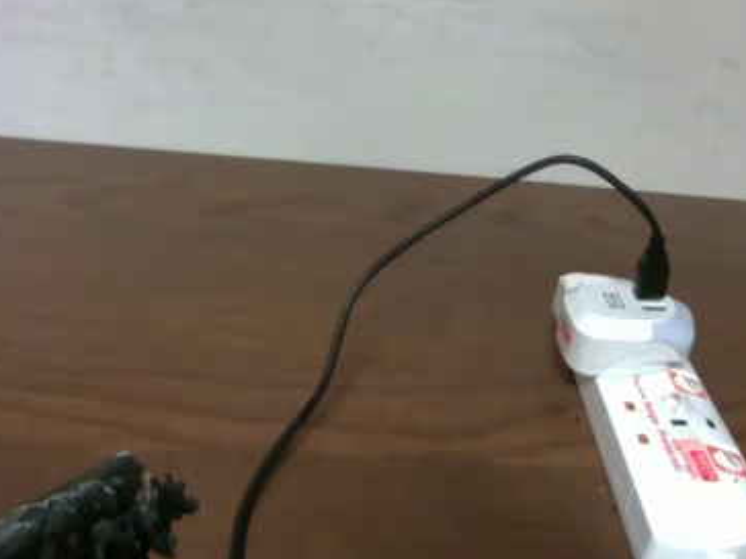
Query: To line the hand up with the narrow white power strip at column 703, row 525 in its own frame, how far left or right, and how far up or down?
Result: 3.8 in to the right; 5.5 in down
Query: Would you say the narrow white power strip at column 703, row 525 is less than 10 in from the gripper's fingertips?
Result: yes
